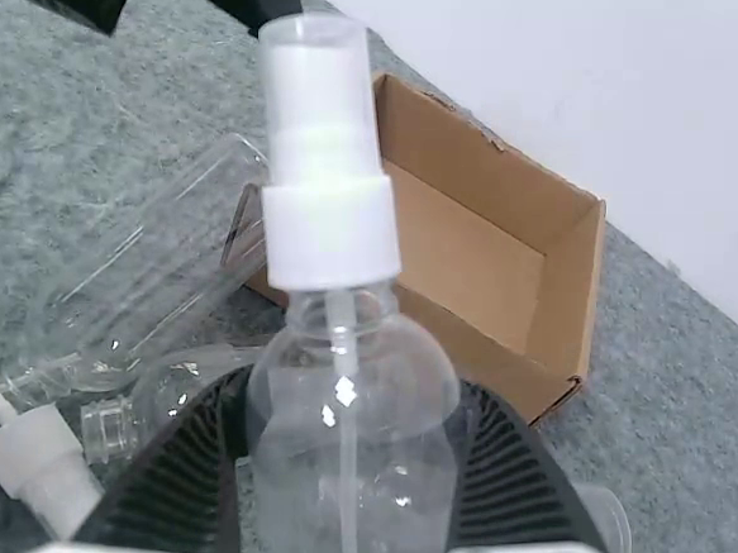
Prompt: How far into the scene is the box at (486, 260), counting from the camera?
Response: approx. 34.1 cm

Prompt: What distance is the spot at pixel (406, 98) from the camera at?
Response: approx. 34.0 cm

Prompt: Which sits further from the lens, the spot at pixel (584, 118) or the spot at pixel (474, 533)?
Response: the spot at pixel (584, 118)

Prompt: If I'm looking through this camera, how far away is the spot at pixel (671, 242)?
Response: approx. 42.2 cm

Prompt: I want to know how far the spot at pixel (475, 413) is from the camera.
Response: approx. 11.0 cm

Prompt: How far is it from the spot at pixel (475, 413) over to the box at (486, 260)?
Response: approx. 24.0 cm

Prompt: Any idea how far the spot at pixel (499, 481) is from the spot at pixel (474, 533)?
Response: approx. 1.1 cm

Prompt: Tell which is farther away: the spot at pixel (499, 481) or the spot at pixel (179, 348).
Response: the spot at pixel (179, 348)

